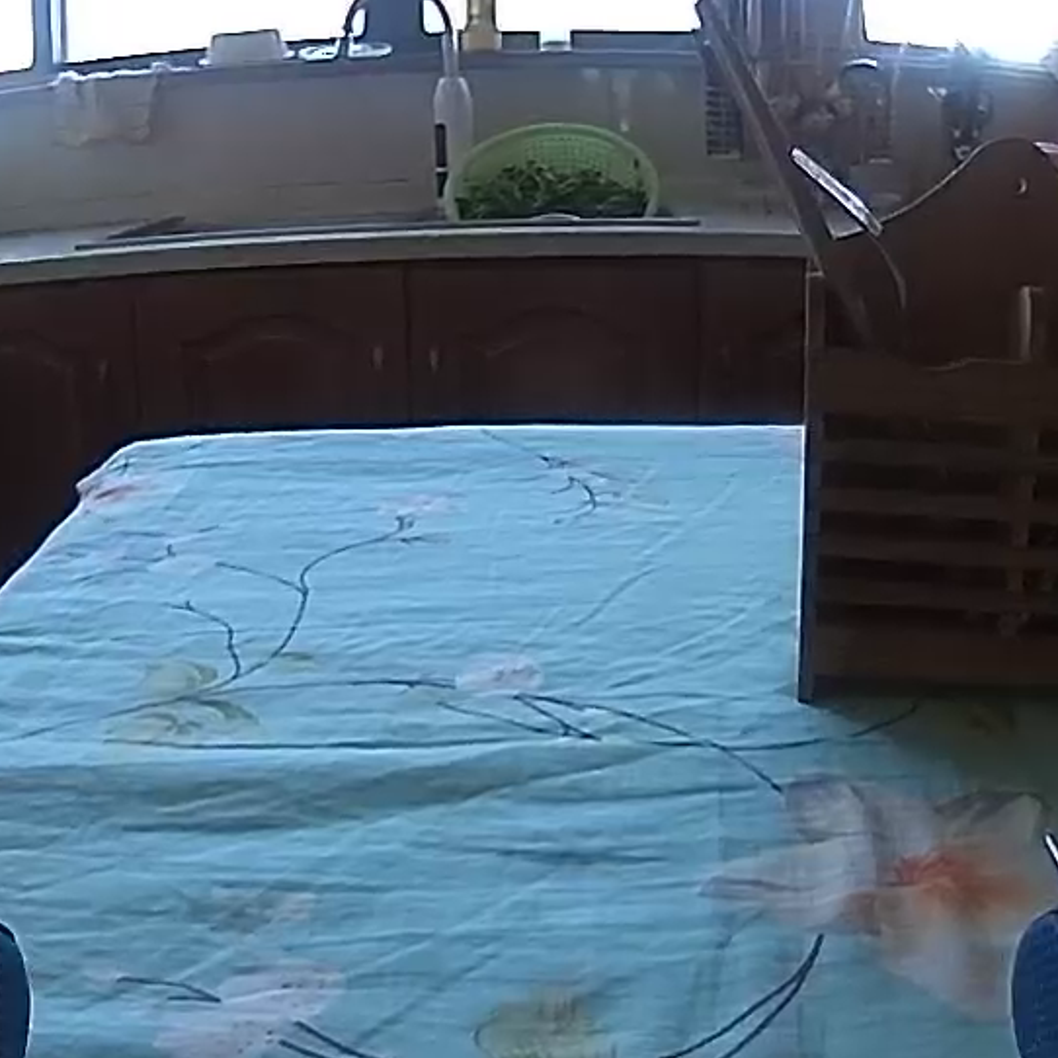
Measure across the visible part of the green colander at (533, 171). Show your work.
Real size ≈ 29.5 cm
Opposite edges: (456, 173), (653, 168)
Apparent size = √((653 - 456)² + (173 - 168)²) = 197 px
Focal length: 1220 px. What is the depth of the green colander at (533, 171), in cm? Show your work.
Distance = focal length · real size / apparent size = 1220 · 29.5 / 197 = 182.7 cm
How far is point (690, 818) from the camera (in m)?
0.346
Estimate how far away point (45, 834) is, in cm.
33.6
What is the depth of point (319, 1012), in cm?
26.9
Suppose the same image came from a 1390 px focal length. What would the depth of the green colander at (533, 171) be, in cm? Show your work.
Distance = focal length · real size / apparent size = 1390 · 29.5 / 197 = 208.1 cm
